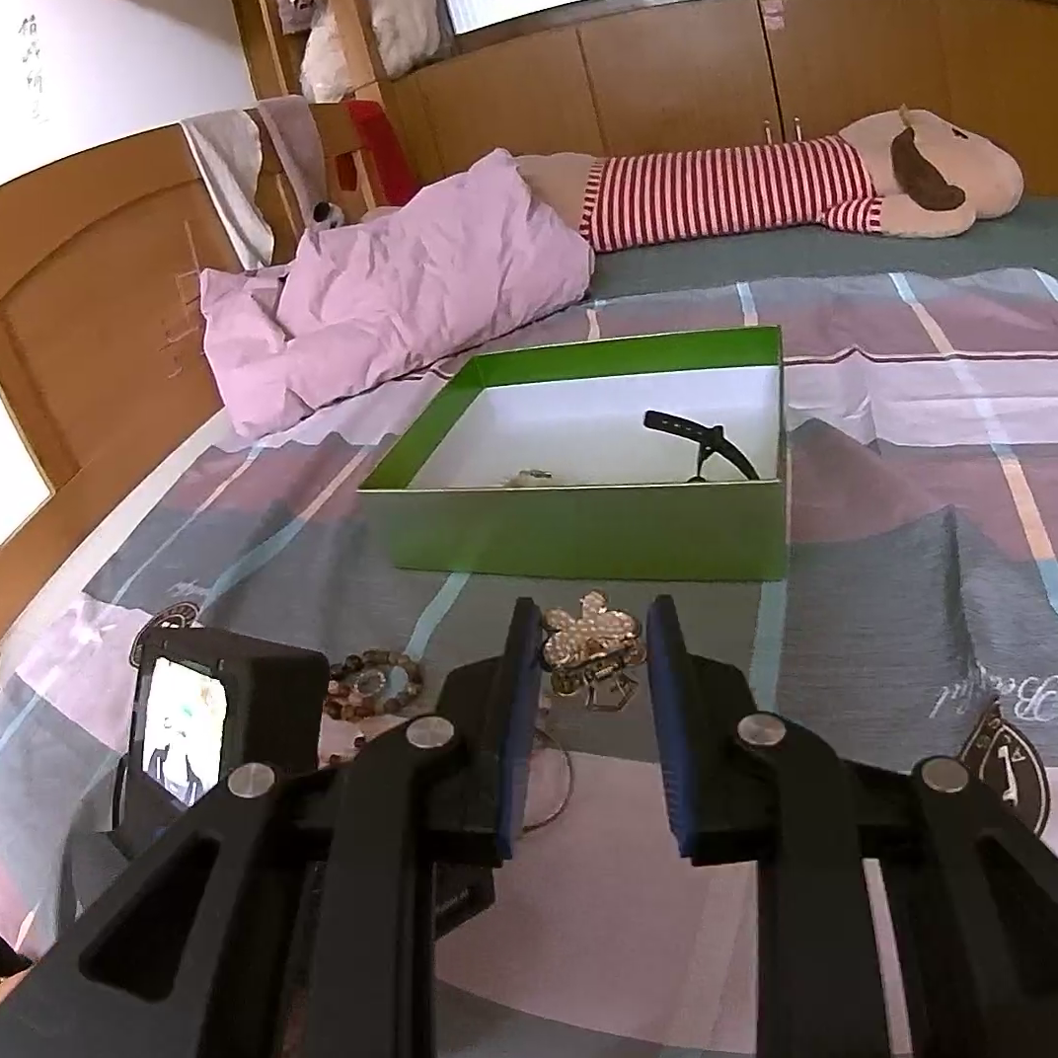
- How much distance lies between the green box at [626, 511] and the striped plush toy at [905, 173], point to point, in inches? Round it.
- 34 in
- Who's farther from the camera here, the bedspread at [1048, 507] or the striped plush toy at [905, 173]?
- The striped plush toy
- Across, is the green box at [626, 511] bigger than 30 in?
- No
